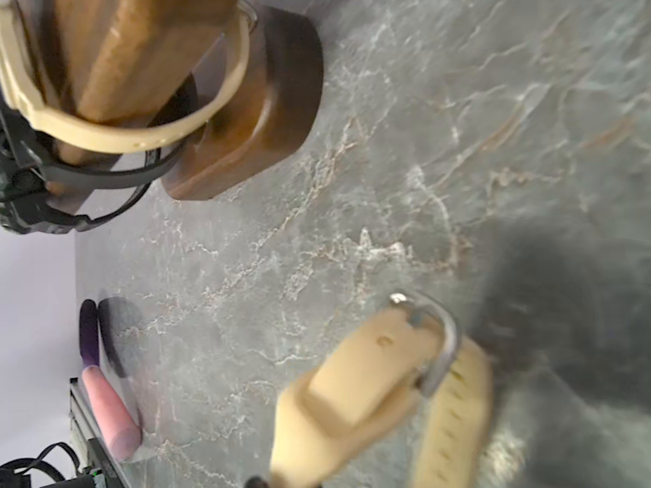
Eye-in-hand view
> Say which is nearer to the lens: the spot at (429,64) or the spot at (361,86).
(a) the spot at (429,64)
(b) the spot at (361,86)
a
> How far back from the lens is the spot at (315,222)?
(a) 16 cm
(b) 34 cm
a
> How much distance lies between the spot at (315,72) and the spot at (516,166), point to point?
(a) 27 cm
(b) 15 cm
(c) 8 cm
c
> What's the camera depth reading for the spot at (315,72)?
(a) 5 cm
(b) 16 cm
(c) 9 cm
b
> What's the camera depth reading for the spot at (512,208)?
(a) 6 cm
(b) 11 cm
b
